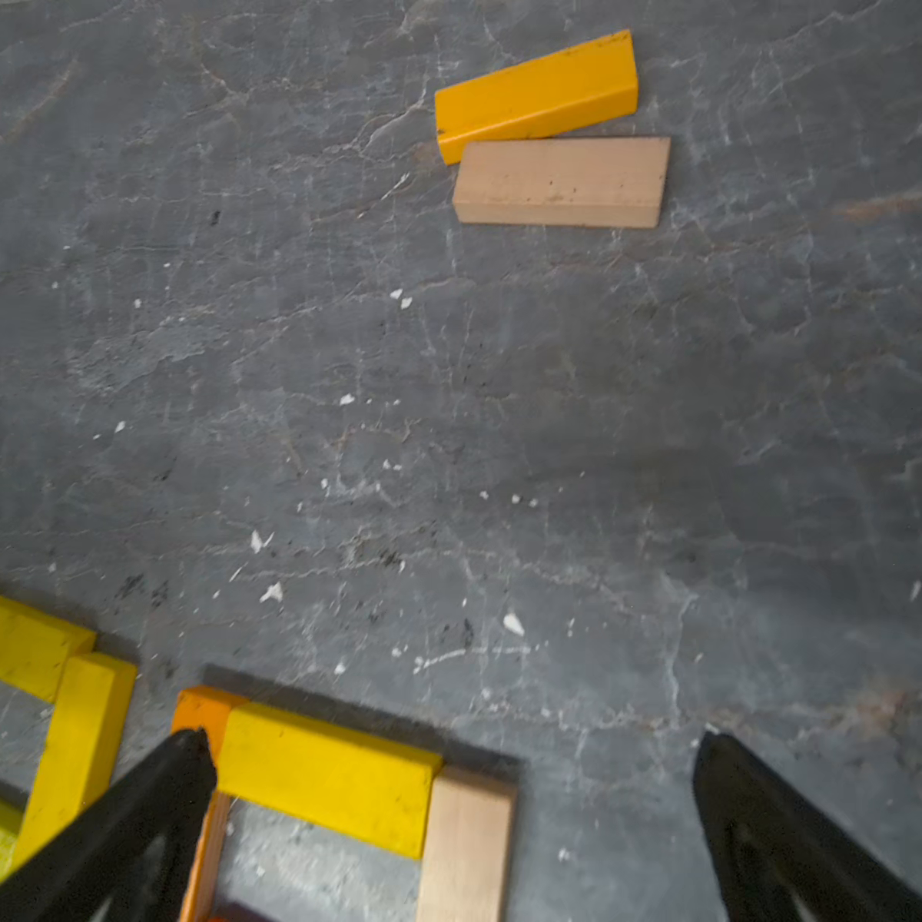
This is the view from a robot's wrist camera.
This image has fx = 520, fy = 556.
How long is the yellow block at 576,87 at its longest point?
(1) 157 mm (2) 89 mm
2
